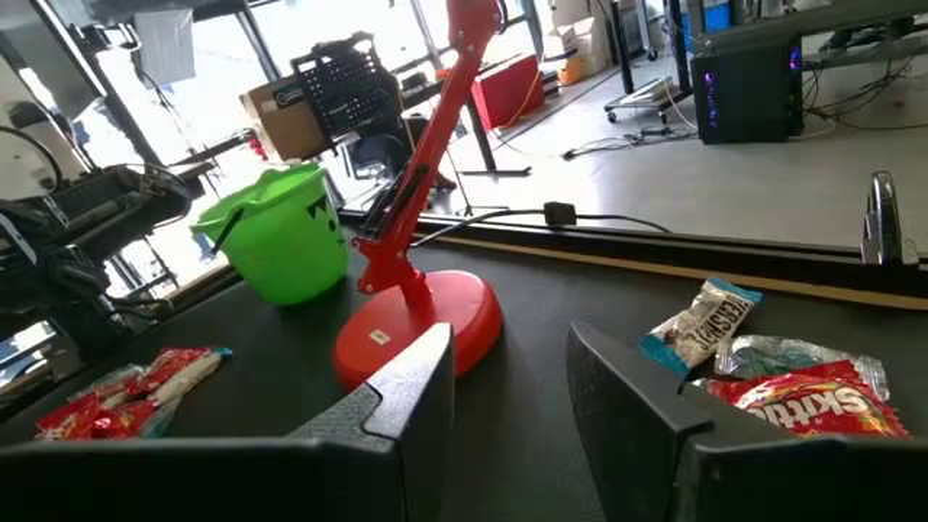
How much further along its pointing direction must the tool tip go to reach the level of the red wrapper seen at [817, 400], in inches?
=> Around 3.5 in
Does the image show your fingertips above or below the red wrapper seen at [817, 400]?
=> Above
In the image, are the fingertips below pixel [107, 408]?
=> No
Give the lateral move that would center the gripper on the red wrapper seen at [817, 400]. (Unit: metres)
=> 0.153 m right
